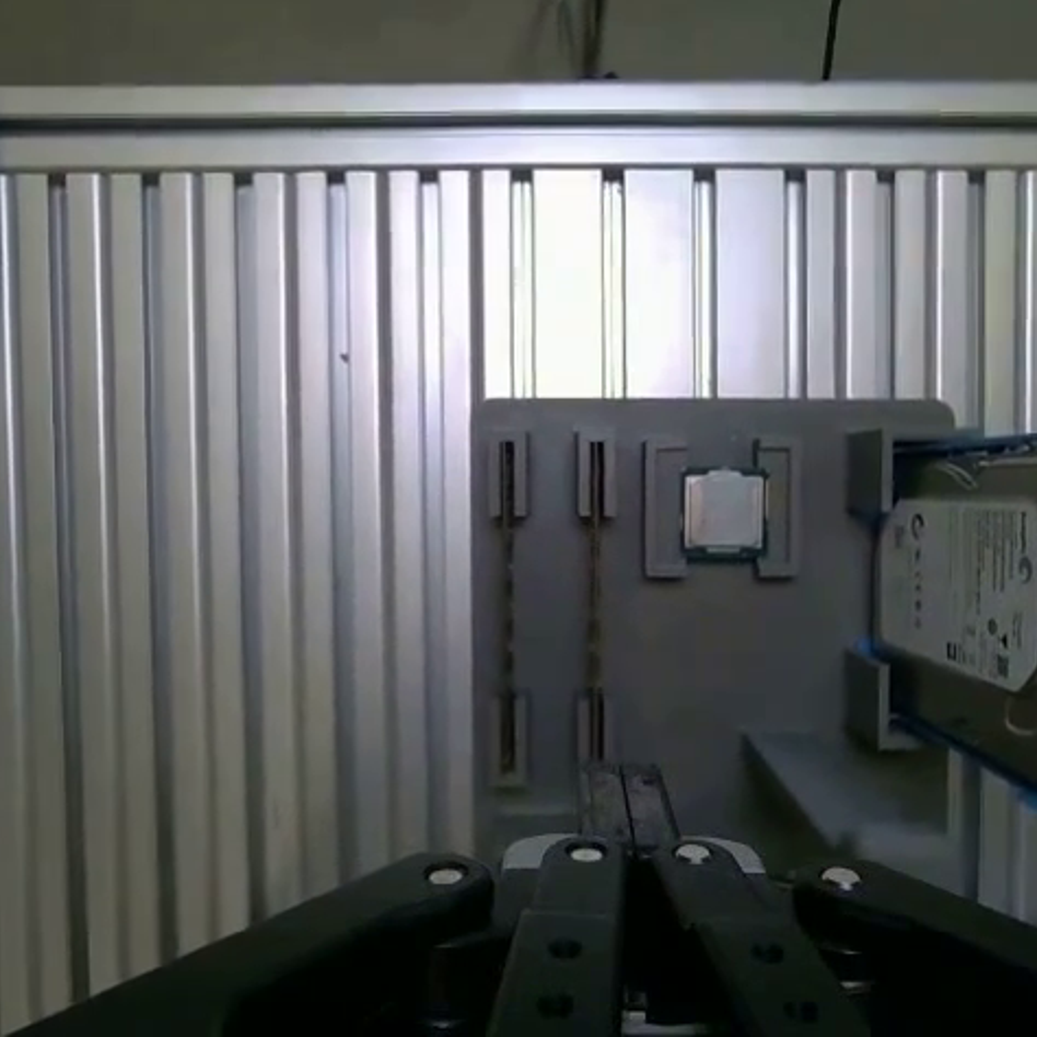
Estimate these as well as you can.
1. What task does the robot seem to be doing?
It seems to be handling or sorting computer parts in a holder.
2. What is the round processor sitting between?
It's square, and sits between two grey brackets.
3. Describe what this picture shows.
A black gripper reaches over a grey holder with a processor, a hard drive and two thin upright boards, set on a ribbed metal surface.
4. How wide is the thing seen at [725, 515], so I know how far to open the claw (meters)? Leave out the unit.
0.032
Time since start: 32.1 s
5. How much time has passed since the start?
32.1 s
